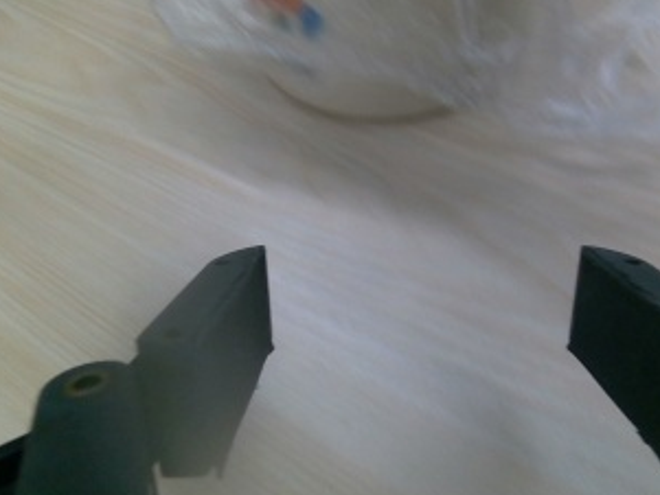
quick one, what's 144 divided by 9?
144 divided by 9 is 16.
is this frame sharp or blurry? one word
Blurry
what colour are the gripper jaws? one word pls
Black
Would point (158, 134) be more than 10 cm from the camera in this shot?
yes
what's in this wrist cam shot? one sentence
Two gripper jaws are open above a pale wood-grain surface, with some clear crinkly plastic and a rounded pale item at the top.
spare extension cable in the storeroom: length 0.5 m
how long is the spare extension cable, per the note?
0.5 m
